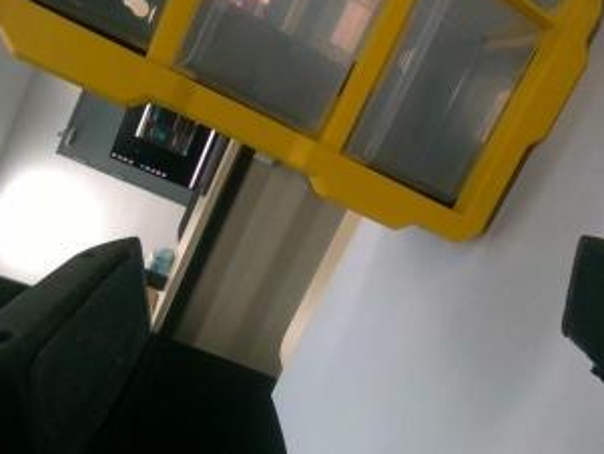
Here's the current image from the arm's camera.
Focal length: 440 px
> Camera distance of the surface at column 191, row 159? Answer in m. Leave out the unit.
1.73
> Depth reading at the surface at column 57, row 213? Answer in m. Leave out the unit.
3.96
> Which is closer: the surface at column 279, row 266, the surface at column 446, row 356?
surface at column 446, row 356
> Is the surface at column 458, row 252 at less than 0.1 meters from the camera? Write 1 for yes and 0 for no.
0
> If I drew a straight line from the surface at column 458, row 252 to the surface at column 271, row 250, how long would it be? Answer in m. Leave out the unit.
1.23
